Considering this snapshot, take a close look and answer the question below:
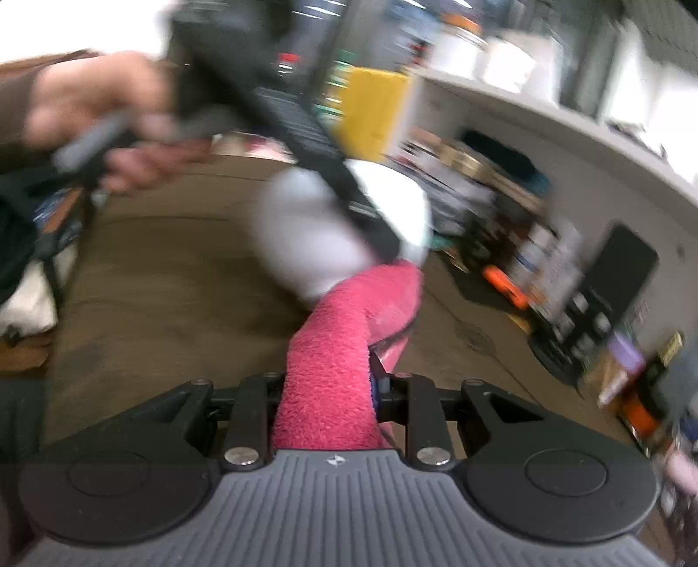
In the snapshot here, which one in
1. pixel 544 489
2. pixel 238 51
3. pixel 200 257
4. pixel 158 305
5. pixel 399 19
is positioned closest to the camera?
pixel 544 489

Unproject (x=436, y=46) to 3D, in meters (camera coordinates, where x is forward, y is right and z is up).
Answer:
(0.385, 0.153, 0.370)

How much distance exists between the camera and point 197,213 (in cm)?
30.6

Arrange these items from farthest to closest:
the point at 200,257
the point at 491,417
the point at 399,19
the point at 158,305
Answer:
the point at 399,19
the point at 200,257
the point at 158,305
the point at 491,417

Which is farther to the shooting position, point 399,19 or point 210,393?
point 399,19

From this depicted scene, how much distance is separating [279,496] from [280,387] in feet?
0.184

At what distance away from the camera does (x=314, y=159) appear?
127 millimetres

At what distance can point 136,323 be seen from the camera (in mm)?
172

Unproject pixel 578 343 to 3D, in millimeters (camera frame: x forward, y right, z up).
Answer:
(274, 258, -61)

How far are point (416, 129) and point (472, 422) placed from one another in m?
0.480

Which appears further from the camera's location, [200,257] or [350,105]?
[350,105]

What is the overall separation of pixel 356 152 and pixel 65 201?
619 millimetres

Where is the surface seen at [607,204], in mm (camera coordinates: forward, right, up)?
(336, 390, 119)

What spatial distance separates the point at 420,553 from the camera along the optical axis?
1.26 inches

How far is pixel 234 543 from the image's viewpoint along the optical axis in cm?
3.3

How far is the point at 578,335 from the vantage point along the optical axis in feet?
0.901

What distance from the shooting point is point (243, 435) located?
64 mm

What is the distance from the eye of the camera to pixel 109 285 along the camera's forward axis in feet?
0.612

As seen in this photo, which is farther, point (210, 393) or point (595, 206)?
point (595, 206)

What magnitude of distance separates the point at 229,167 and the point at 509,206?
41.7 cm

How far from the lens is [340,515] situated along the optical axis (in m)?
0.041

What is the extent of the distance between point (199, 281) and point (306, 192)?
0.112m

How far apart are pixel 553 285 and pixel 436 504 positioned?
1.337 feet
